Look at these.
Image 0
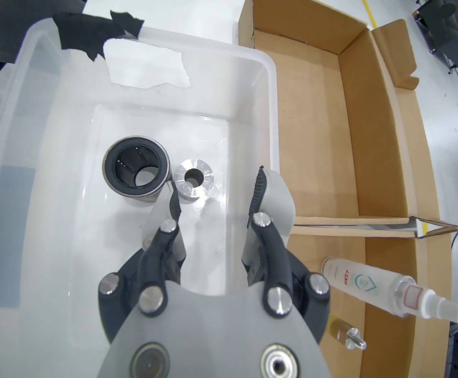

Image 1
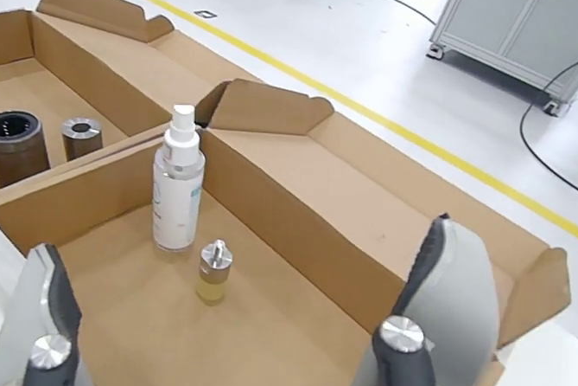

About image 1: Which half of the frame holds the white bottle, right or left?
left
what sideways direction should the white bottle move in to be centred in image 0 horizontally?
left
